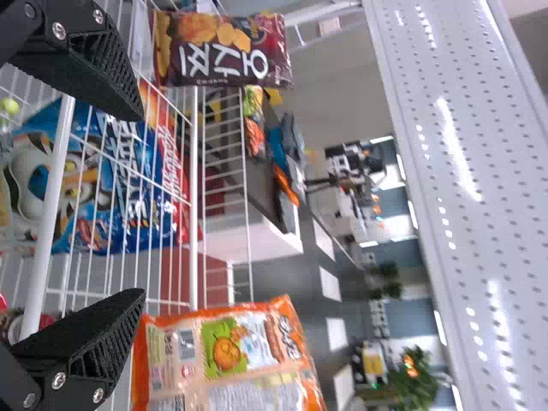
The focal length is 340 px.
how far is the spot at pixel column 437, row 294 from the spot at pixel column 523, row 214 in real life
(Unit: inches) 5.6 in
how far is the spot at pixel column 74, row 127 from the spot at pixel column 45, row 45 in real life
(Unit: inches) 18.0 in
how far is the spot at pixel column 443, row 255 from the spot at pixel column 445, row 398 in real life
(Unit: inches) 311.6 in
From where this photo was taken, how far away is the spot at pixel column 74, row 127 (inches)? 19.3 in
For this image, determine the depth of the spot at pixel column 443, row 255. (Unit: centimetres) 42.2 cm
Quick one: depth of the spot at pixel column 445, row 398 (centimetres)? 661.9 cm
